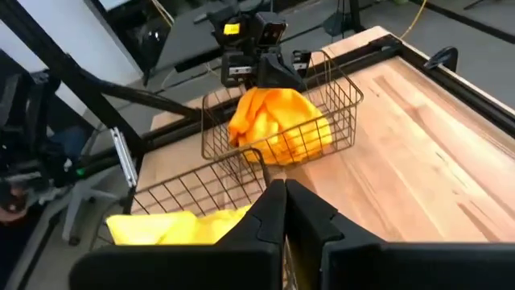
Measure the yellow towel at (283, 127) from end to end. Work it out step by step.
Real size ≈ 18.8 cm
Edges: (238, 104), (321, 148)
Size in the image = √((321 − 238)² + (148 − 104)²) = 94 px
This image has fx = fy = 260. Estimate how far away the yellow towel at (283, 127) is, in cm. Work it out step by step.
Distance = focal length × real size ÷ size in the image = 260 × 18.8 ÷ 94 = 52.0 cm
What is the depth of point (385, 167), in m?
0.46
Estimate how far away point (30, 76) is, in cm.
84.0
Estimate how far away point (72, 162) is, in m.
0.79
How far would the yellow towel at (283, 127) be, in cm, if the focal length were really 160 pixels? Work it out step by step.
Distance = focal length × real size ÷ size in the image = 160 × 18.8 ÷ 94 = 32.0 cm
